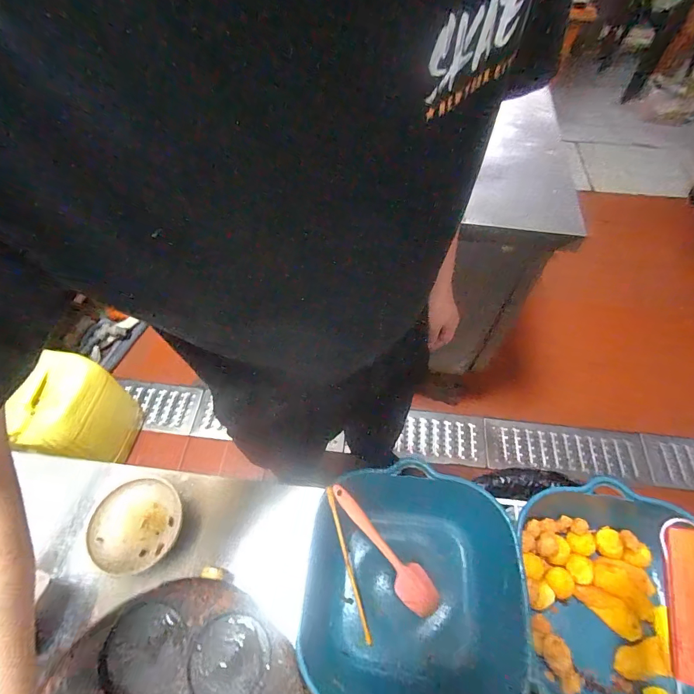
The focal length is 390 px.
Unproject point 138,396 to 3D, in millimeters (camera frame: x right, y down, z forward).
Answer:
(-820, 197, 1547)

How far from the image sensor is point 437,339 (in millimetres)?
726

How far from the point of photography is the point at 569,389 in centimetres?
119.7

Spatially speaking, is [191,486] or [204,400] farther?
[204,400]

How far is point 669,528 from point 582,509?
0.221 meters

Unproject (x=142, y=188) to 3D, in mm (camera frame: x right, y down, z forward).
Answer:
(-170, -131, 326)

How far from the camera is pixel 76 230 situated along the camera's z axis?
293 millimetres

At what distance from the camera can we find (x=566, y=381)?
1.209 metres

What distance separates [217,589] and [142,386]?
51.32 inches

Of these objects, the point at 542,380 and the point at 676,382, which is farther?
the point at 542,380

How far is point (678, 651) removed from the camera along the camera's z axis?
1.157ft

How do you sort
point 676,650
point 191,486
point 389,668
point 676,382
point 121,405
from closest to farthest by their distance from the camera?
point 676,650, point 389,668, point 191,486, point 676,382, point 121,405

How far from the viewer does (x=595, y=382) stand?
1.148m

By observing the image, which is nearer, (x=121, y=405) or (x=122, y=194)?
(x=122, y=194)

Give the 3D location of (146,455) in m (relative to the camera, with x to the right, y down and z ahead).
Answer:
(-0.733, 0.398, 1.436)

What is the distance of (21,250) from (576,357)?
1325mm

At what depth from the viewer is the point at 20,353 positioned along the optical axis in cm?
27.2

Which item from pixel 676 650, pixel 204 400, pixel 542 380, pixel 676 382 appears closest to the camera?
pixel 676 650

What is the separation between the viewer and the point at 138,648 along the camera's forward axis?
447 mm

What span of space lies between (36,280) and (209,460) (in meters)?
1.287

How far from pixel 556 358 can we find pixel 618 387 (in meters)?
0.185

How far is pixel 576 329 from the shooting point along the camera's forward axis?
122.7 centimetres

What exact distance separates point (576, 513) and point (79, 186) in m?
0.726
